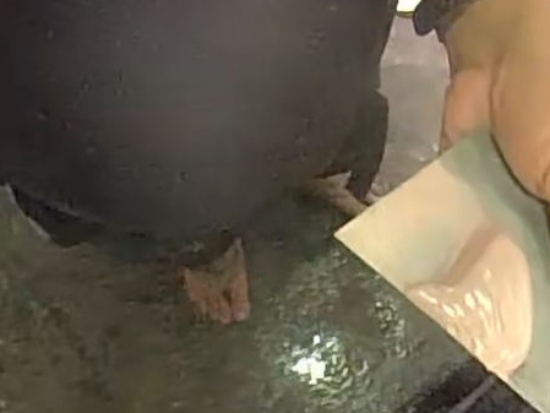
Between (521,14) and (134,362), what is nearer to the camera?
(521,14)

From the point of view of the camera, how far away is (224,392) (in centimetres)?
151.2

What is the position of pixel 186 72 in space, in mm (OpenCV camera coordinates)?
(-165, -251, 1515)

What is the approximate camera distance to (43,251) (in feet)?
5.240

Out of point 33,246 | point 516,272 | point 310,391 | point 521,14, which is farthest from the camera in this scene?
point 33,246

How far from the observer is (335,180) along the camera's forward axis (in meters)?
1.490

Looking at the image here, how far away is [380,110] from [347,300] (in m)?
0.354

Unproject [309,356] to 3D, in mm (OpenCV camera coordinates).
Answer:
(62, 266, 1451)

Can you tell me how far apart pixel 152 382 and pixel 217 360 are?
0.418ft

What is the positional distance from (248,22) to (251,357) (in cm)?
61.4

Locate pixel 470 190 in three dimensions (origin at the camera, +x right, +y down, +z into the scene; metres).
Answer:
(0.091, -0.007, 0.367)

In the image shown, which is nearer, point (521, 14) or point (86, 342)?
point (521, 14)

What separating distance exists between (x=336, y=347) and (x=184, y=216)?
35.9cm

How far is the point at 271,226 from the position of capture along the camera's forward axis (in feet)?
4.919

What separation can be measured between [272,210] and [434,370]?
41.1 cm

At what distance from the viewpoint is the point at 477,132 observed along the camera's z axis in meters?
0.380

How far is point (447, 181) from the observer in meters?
0.365

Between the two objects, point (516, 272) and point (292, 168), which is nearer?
point (516, 272)

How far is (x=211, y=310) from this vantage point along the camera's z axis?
144.5 cm

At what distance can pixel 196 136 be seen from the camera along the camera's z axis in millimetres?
1519

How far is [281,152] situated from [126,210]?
0.298 meters

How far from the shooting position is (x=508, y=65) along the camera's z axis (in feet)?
1.224

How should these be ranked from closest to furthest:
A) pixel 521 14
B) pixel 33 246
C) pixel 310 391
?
1. pixel 521 14
2. pixel 310 391
3. pixel 33 246
